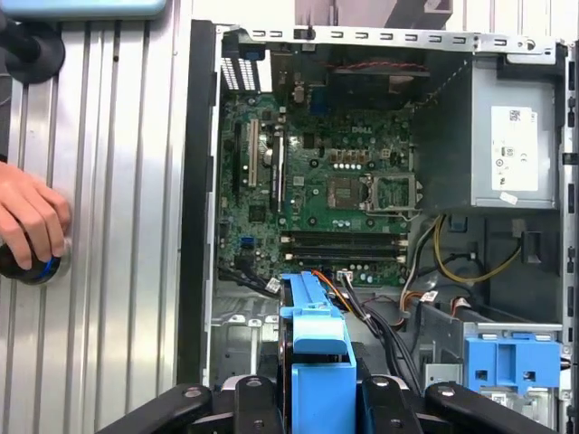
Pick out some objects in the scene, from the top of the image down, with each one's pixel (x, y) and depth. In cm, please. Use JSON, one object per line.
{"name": "grey metal power supply", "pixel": [484, 138], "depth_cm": 32.8}
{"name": "green computer motherboard", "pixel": [300, 189], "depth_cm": 46.4}
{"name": "blue drive bracket", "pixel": [521, 362], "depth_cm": 30.8}
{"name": "blue drive bracket", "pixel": [324, 381], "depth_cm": 11.8}

